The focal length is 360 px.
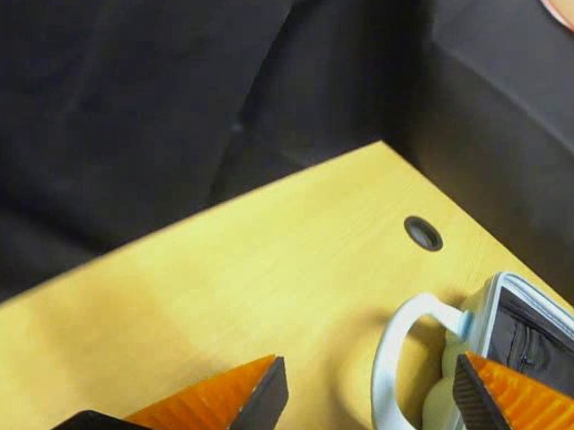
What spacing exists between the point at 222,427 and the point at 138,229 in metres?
0.559

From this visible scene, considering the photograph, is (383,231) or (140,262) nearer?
(140,262)

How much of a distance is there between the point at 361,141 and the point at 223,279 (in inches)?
14.61

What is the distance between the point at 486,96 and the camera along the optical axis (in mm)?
366

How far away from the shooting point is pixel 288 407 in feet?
0.515

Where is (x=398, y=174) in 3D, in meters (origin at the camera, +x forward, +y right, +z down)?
(0.411, 0.134, -0.057)

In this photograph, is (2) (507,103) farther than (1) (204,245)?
Yes

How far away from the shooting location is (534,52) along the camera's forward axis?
0.307m

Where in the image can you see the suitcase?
(501, 331)

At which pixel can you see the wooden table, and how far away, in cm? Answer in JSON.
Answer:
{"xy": [208, 298], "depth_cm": 18.7}

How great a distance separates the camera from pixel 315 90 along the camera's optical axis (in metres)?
0.495

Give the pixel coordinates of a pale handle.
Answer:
(392, 387)

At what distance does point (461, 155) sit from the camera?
16.47 inches

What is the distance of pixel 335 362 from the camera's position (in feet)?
0.619

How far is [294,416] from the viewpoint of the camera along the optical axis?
154 millimetres

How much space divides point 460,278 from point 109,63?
478 mm

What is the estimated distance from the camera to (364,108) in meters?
0.472

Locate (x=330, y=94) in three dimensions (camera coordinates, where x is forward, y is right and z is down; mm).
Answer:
(488, 56, -201)

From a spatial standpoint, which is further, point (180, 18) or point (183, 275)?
point (180, 18)

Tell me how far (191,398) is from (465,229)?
398mm
